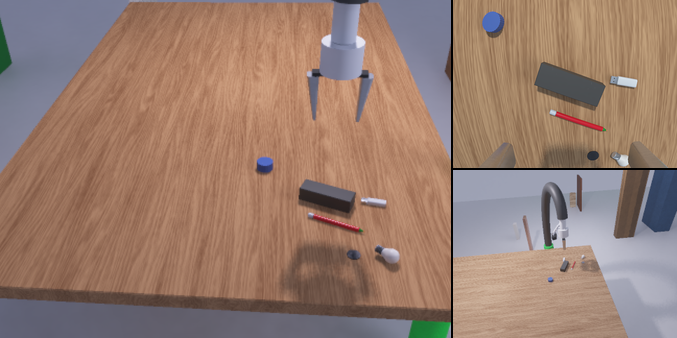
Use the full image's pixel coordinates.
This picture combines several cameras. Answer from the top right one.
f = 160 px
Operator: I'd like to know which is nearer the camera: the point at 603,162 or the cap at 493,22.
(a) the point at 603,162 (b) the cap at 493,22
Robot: (b) the cap at 493,22
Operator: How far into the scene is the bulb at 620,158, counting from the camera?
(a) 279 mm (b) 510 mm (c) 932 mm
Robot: (a) 279 mm
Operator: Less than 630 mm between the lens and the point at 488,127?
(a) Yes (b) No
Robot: (a) Yes
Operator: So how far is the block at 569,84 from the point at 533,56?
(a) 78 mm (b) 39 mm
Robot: (a) 78 mm
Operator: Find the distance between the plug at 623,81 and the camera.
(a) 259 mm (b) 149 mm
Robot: (a) 259 mm
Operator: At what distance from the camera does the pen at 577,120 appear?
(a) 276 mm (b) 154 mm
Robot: (a) 276 mm
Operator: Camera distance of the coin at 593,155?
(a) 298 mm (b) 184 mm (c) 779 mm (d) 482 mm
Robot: (a) 298 mm
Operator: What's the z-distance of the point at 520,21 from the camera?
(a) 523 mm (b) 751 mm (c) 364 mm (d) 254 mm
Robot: (d) 254 mm
